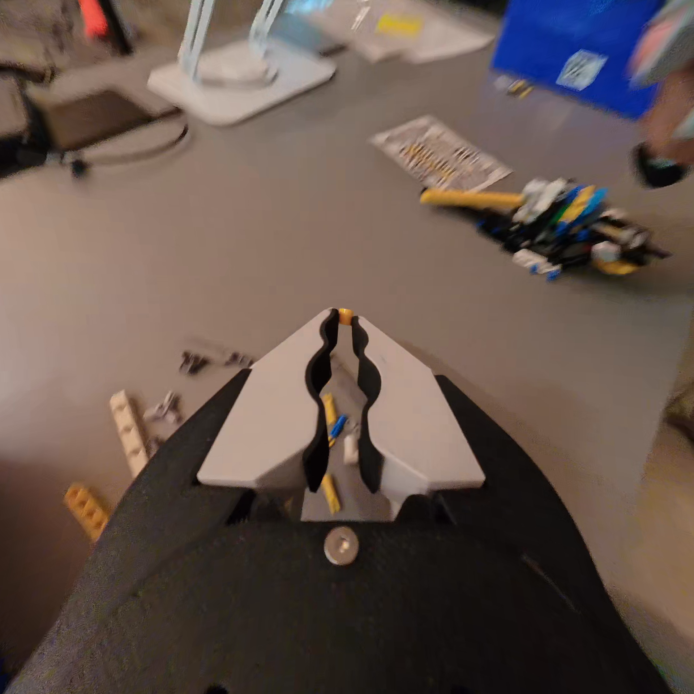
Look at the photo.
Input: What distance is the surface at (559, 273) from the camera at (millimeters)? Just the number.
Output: 277
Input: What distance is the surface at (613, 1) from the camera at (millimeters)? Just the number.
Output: 365
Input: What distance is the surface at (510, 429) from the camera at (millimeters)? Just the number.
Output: 204
